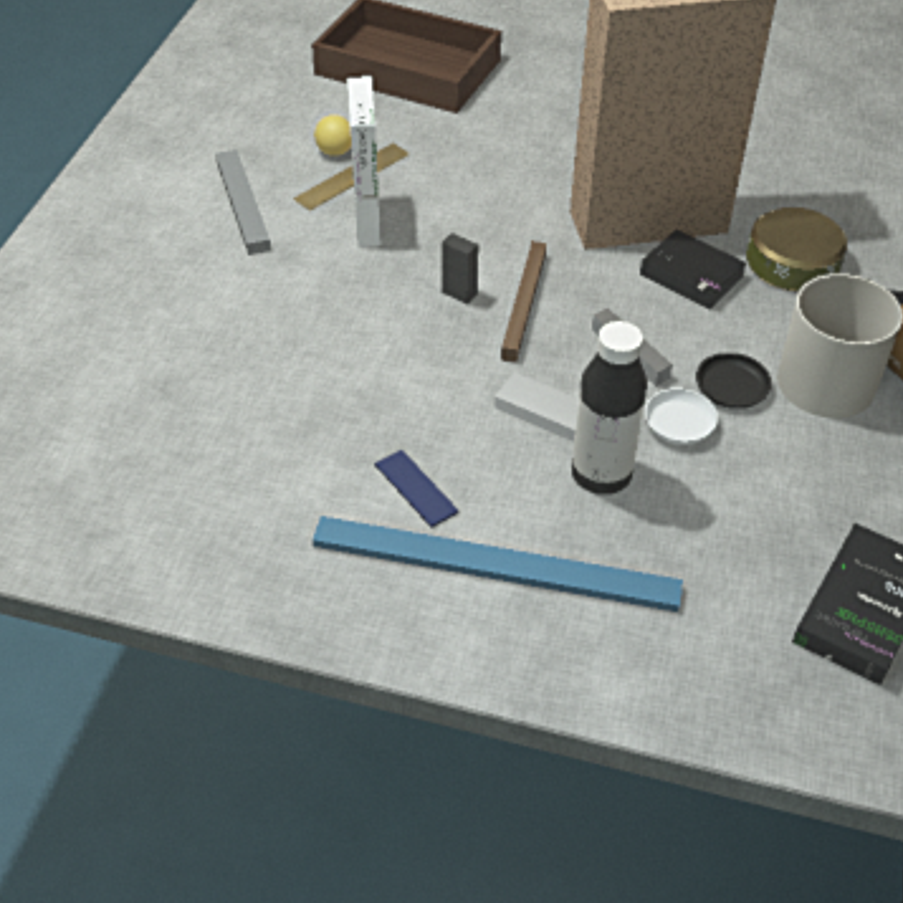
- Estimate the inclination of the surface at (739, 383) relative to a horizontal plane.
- approx. 1 degree
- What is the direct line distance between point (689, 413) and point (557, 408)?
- approx. 4.3 inches
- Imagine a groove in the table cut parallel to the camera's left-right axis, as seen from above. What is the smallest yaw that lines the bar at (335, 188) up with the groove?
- approx. 44 degrees
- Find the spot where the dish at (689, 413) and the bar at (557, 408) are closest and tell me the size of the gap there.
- approx. 1.6 inches
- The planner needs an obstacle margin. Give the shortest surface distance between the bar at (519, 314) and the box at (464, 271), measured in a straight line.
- approx. 1.4 inches
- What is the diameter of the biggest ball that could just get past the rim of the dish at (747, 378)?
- approx. 2.2 inches
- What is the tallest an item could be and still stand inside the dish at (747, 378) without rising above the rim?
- approx. 0.3 inches
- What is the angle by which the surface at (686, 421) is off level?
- approx. 0 degrees
